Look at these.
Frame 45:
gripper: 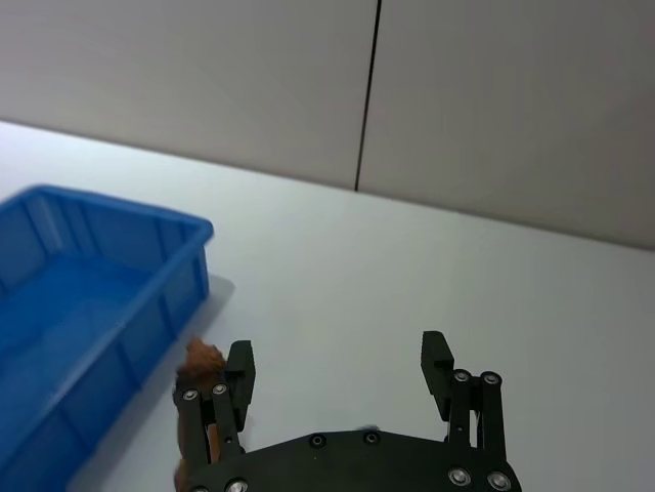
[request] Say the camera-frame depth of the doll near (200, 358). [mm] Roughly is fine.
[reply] About 229 millimeters from the camera.
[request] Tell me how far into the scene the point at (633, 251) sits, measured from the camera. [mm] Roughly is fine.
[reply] Depth: 453 millimeters.
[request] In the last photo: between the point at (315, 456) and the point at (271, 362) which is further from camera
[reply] The point at (271, 362) is the farther one.
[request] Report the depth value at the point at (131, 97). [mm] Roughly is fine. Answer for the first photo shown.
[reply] Estimated at 550 millimeters.
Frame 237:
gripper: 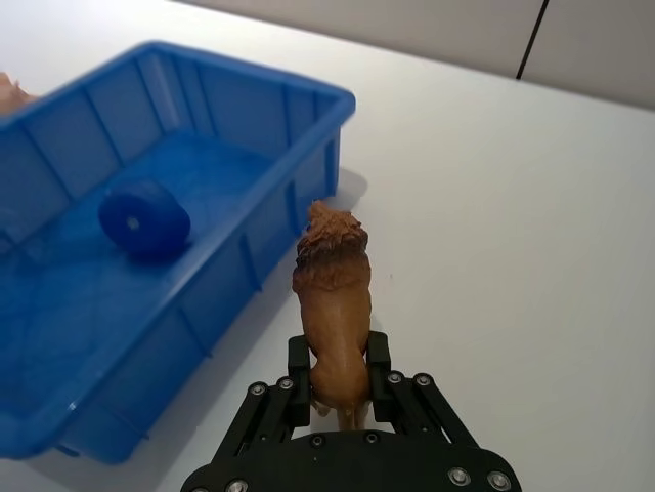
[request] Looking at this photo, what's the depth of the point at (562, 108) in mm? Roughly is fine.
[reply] Roughly 368 millimeters from the viewpoint.
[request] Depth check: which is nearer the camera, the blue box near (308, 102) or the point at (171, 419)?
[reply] Closer: the point at (171, 419)
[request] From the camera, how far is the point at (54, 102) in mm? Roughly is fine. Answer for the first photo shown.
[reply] 583 millimeters, roughly.
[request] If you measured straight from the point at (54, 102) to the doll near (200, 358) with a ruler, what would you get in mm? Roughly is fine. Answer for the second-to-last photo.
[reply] It's about 553 millimeters.
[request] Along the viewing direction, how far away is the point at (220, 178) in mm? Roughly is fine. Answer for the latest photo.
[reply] Approximately 306 millimeters.
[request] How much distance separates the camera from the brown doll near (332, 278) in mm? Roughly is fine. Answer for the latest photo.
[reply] The depth is 161 millimeters.
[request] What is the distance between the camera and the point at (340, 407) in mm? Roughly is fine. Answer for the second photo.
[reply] That's 152 millimeters.
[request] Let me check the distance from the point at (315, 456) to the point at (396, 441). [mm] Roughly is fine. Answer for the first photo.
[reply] Roughly 22 millimeters in a straight line.
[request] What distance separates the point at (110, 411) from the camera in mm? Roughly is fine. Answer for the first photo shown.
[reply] It's roughly 255 millimeters from the lens.
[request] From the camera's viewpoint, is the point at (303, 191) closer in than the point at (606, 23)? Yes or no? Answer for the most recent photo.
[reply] yes
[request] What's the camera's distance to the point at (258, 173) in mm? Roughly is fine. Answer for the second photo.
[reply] That's 309 millimeters.
